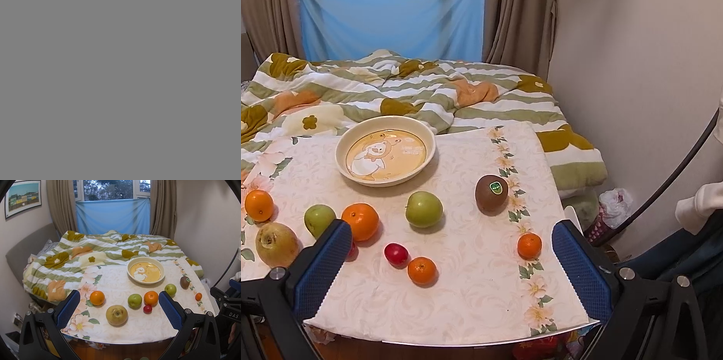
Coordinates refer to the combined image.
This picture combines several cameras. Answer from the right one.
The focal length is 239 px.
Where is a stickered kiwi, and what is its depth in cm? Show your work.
Location: (491, 193)
Edges: (474, 195), (508, 195)
Span in pixels = 508 − 474 = 34 px
True span ≈ 5.3 cm
Depth = focal length × true span ÷ span in pixels = 239 × 5.3 ÷ 34 = 37.3 cm
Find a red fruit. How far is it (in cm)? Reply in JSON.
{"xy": [396, 255], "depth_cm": 29.3}
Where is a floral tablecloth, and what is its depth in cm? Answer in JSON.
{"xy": [470, 296], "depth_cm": 27.2}
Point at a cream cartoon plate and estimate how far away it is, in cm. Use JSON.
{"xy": [342, 158], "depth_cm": 43.6}
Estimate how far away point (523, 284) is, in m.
0.283
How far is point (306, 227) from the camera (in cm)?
30.5
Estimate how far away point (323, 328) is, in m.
0.212
